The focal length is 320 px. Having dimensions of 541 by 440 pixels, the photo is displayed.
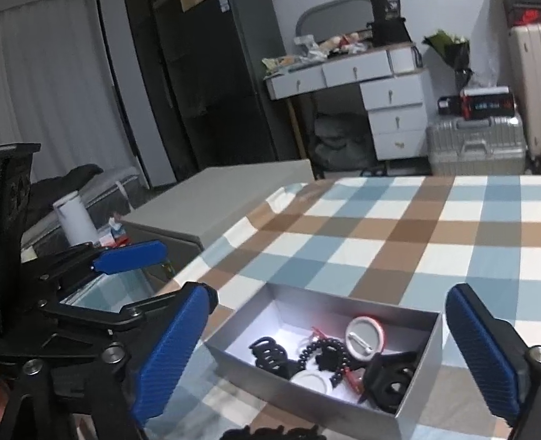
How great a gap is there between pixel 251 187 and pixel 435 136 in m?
1.030

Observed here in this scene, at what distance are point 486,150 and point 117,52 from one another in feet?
10.583

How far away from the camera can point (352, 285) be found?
14.93 inches

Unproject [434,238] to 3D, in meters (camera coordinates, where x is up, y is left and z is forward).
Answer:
(-0.029, -0.220, 0.398)

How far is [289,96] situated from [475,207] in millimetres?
1770

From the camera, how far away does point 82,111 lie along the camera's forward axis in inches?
113.49

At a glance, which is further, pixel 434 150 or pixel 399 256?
pixel 434 150

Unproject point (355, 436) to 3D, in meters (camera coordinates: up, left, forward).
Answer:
(-0.165, -0.056, 0.199)

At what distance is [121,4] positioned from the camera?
235.9 centimetres

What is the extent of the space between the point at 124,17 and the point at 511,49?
3142 millimetres

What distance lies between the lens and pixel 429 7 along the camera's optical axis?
4.923 feet

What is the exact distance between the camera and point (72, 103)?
2.806 meters

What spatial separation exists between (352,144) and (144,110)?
202.1cm

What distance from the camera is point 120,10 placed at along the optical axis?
94.46 inches

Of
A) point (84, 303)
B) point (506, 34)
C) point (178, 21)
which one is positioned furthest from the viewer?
point (178, 21)

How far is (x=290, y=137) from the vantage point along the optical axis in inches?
87.43

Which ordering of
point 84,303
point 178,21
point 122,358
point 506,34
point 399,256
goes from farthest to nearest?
point 178,21
point 506,34
point 84,303
point 399,256
point 122,358

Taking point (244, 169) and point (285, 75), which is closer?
point (244, 169)

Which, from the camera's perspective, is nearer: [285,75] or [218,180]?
[218,180]

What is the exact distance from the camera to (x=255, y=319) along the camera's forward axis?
32.1cm

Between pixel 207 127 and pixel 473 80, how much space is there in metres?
1.935

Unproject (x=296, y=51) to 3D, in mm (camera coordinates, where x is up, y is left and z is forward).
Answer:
(1242, -156, 2164)

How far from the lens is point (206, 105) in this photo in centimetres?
231.2
